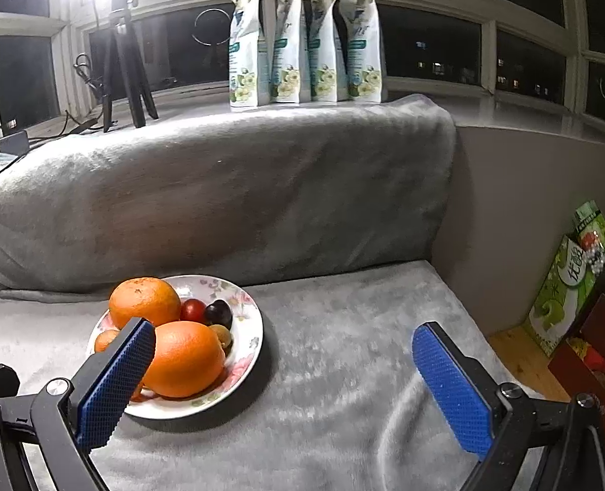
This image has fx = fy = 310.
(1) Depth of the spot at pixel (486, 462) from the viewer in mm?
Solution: About 47 mm.
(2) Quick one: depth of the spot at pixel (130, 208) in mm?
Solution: About 288 mm.
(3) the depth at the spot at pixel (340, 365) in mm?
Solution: About 270 mm.
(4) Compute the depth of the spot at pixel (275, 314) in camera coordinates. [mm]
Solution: About 329 mm.
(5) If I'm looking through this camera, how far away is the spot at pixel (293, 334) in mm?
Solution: About 304 mm.
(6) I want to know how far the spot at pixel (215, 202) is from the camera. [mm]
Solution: About 309 mm.
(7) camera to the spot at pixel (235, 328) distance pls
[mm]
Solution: About 292 mm.
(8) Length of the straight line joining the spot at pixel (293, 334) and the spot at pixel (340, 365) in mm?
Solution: About 59 mm.
